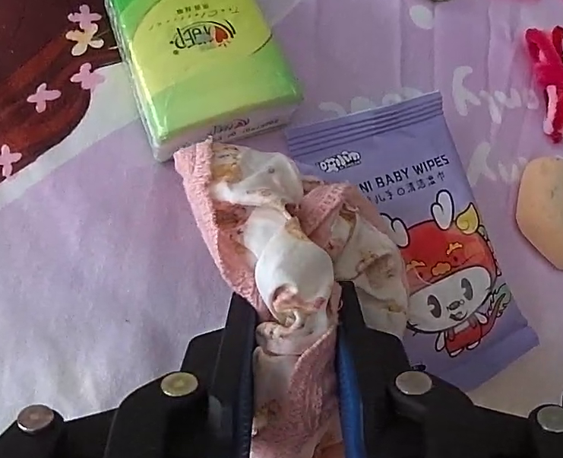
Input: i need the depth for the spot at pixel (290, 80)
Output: ~135 millimetres.
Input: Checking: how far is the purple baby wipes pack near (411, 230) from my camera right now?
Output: ~146 millimetres.
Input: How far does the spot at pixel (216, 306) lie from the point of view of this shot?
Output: ~134 millimetres.
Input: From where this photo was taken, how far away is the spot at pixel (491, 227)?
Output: ~171 millimetres.
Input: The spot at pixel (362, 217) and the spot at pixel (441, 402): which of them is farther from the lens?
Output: The spot at pixel (362, 217).
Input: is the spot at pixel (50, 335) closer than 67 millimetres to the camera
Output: No.
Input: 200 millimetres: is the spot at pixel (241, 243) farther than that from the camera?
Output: No.
